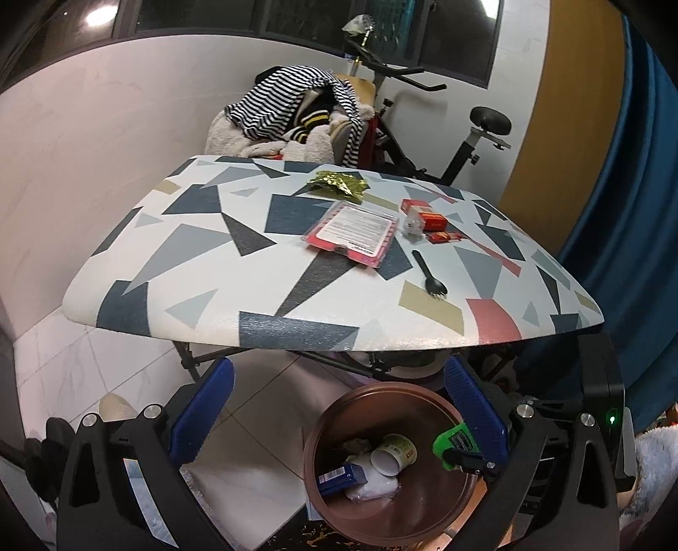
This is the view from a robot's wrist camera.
What's nearer the camera in this picture, pixel (520,226) or pixel (265,207)?
pixel (265,207)
Quick one: depth of pixel (483,96)? Round it.
approximately 38 inches
Please identify which of pixel (445,199) and pixel (247,101) is nearest the camera.
pixel (445,199)
Quick one: depth of pixel (323,280)? Round it.
approximately 12 inches
Is pixel (315,244) more distant from the camera than 5.9 inches? Write 1 for yes and 0 for no.
1
Q: distance between pixel (520,226) and pixel (323,280)? Round it.
approximately 32 inches
how far apart pixel (315,244) and pixel (483,96)
Round it.
approximately 56 inches
